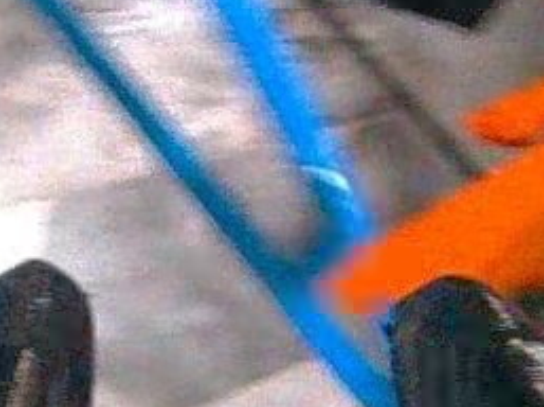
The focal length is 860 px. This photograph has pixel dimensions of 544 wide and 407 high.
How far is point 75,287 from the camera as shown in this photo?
95 millimetres

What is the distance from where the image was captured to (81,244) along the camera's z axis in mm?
940

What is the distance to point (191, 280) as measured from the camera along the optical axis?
994 mm

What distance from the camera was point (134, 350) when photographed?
0.92 m

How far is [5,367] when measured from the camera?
6.9cm

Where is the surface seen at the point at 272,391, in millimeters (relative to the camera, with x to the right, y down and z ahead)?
(-1, 217, 981)

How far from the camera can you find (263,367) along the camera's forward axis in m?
0.99

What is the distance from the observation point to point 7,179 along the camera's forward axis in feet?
3.05

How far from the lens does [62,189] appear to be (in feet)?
3.15

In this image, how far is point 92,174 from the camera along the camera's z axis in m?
0.99
